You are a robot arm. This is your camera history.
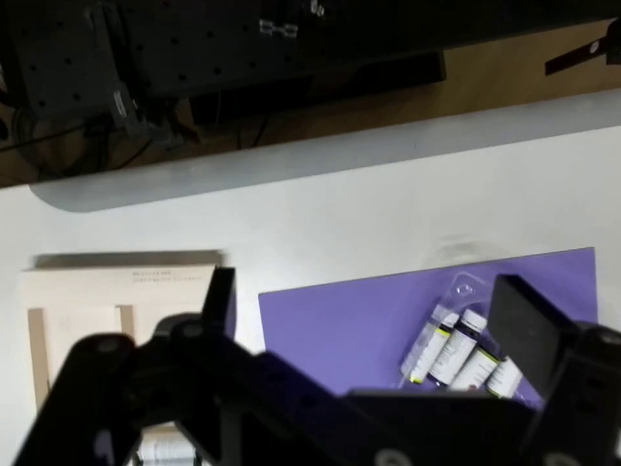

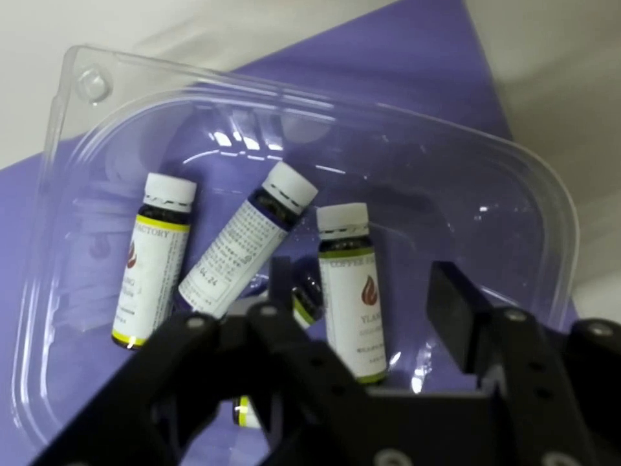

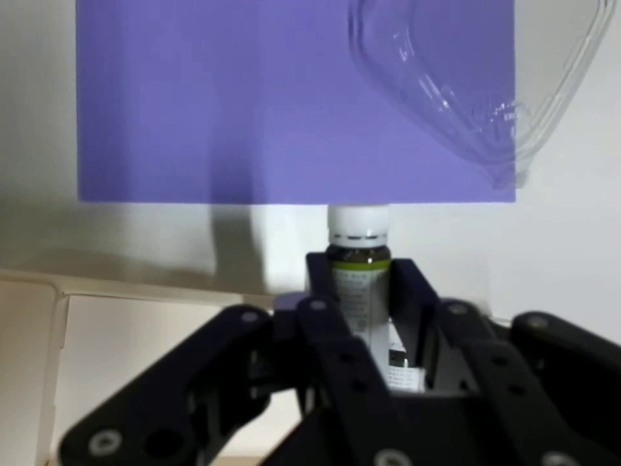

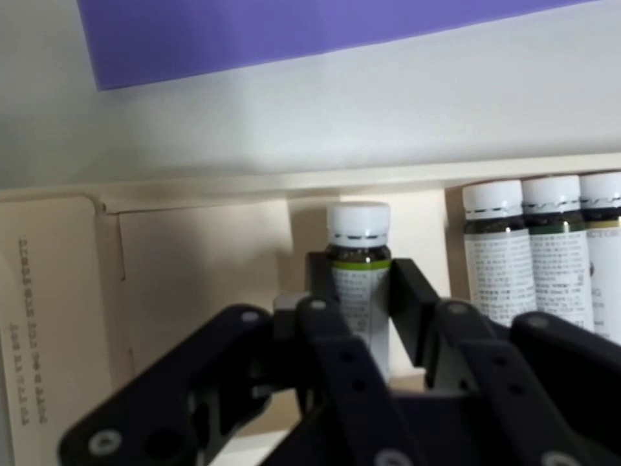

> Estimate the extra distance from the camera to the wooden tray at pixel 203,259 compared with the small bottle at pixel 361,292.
0.032m
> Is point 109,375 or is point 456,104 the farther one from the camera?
point 456,104
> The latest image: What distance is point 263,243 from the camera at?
0.197m
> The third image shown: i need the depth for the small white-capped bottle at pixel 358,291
0.160m
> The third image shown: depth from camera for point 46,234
0.223m
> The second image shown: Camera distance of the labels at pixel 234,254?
0.199m
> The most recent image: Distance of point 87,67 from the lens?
0.180m
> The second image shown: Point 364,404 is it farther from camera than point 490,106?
nope
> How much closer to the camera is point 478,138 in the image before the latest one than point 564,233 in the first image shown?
0.163m
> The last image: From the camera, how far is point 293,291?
0.201m
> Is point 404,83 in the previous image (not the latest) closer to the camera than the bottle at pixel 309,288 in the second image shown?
nope
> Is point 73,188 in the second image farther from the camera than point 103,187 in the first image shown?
nope
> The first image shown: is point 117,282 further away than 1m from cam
nope
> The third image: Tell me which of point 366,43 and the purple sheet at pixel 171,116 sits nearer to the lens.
the purple sheet at pixel 171,116
